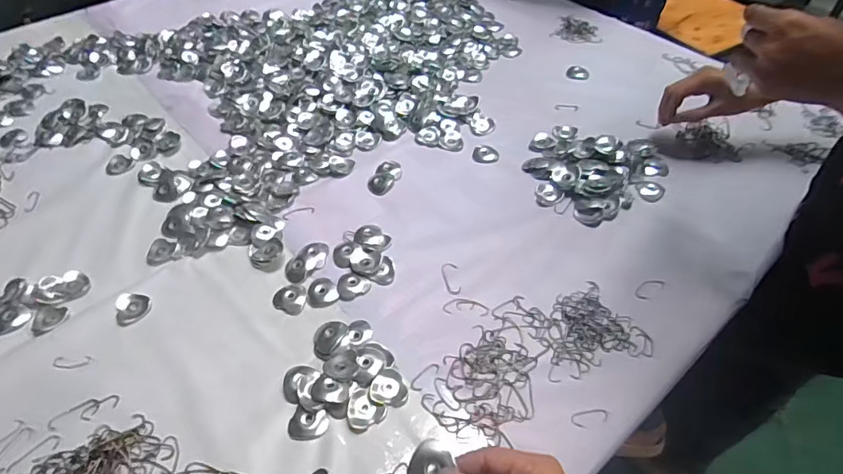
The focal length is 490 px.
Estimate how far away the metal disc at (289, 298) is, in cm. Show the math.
Endpoints: (272, 300), (306, 300)
Physical span ≈ 3.8 cm
Apparent span = 306 - 272 = 34 px
Distance = focal length × physical span / apparent span = 490 × 3.8 / 34 = 54.8 cm
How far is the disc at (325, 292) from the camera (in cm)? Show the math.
Endpoints: (307, 293), (338, 293)
Physical span ≈ 3.5 cm
Apparent span = 338 - 307 = 31 px
Distance = focal length × physical span / apparent span = 490 × 3.5 / 31 = 55.3 cm
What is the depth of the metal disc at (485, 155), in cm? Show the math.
Endpoints: (472, 154), (499, 154)
Physical span ≈ 3.8 cm
Apparent span = 499 - 472 = 27 px
Distance = focal length × physical span / apparent span = 490 × 3.8 / 27 = 69.0 cm
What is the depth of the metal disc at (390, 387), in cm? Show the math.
Endpoints: (368, 389), (408, 389)
Physical span ≈ 3.9 cm
Apparent span = 408 - 368 = 40 px
Distance = focal length × physical span / apparent span = 490 × 3.9 / 40 = 47.8 cm
